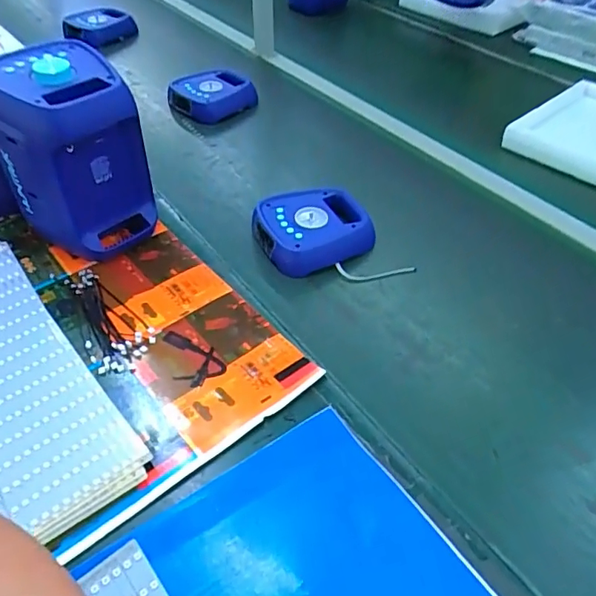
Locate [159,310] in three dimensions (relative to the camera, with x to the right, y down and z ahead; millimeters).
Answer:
(-183, 16, 672)

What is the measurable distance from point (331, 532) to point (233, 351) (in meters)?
0.24

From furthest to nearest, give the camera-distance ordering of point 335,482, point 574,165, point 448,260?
point 574,165 → point 448,260 → point 335,482

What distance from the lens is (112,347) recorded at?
24.54 inches

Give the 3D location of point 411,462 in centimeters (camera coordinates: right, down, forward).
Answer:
(12.0, 17.5, 54.2)

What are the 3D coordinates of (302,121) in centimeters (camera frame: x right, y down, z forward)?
(1.0, -34.8, 100.8)

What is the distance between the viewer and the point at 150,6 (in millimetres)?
1247

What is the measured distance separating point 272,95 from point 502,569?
866 mm

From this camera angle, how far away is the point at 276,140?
1.08 m

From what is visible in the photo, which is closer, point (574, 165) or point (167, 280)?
point (167, 280)

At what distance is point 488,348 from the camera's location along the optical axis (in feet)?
2.13

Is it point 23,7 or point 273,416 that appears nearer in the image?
point 273,416

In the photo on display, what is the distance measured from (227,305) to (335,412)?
211 millimetres

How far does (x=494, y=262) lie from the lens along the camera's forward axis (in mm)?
765

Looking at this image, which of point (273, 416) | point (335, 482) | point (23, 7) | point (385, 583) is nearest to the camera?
point (385, 583)

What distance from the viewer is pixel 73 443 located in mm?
536

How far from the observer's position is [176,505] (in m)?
0.50

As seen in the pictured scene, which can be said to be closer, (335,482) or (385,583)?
(385,583)

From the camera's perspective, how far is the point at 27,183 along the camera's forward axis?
0.65 meters

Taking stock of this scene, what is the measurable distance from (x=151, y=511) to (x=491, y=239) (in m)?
0.61

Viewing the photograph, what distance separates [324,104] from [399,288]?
1.359 ft

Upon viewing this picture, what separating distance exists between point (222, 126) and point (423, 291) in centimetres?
55.8

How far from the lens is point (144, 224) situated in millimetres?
753
